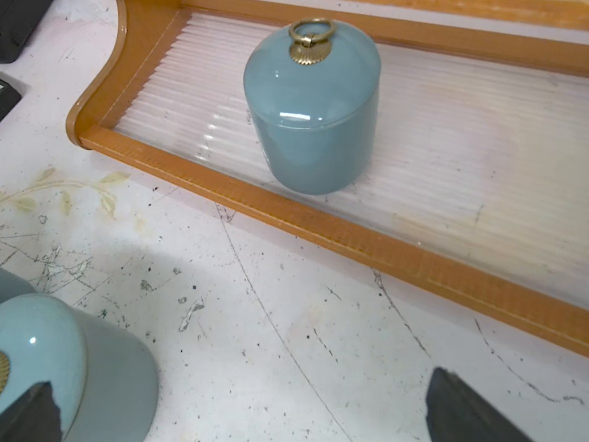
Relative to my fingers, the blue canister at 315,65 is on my right.
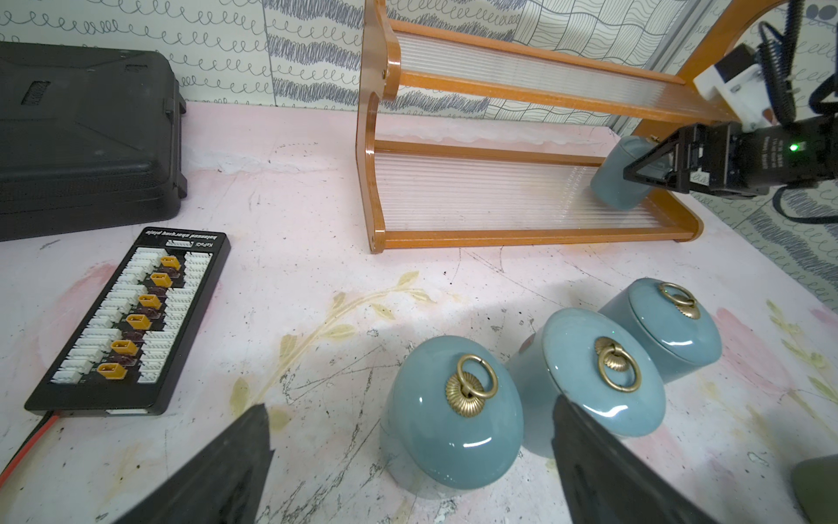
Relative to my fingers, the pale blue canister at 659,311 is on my right.
